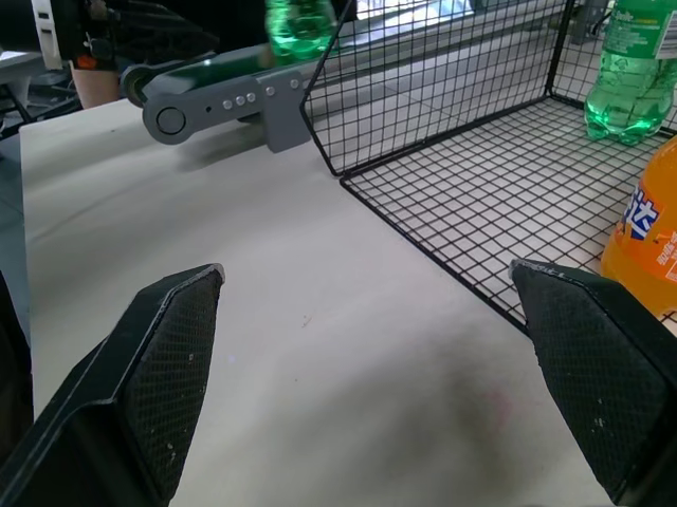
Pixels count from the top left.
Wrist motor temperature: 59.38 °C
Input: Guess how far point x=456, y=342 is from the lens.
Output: 21.2 centimetres.
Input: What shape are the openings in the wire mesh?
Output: The openings in the mesh are roughly square.
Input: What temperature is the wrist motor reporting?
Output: The wrist motor is reporting 59.38 °C.
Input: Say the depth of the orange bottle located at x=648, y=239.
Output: 19.5 centimetres.
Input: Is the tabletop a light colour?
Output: Yes, the tabletop is white.
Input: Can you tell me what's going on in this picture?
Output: Two dark gripper fingers reach over a white table with a black wire basket holding drink bottles, while a grey mechanical part and another green bottle are visible further back.
